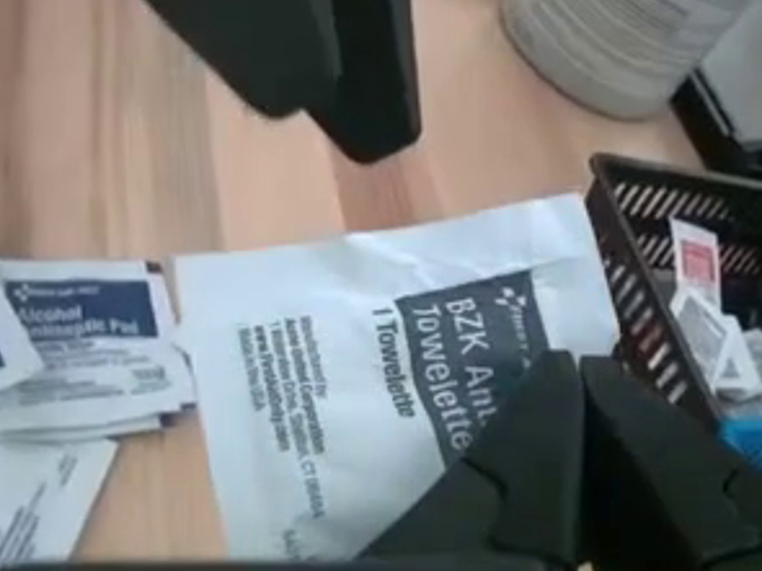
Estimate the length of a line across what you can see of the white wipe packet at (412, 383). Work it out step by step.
Real size ≈ 5.3 cm
Edge pixels: (201, 417), (607, 352)
Size in the image = √((607 - 201)² + (417 - 352)²) = 411 px
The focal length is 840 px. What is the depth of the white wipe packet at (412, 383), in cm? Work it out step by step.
Distance = focal length × real size / size in the image = 840 × 5.3 / 411 = 10.8 cm
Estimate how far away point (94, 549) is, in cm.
19.1
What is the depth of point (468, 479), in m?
0.07
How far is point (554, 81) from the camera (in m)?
0.43
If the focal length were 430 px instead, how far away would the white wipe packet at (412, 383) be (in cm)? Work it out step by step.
Distance = focal length × real size / size in the image = 430 × 5.3 / 411 = 5.5 cm
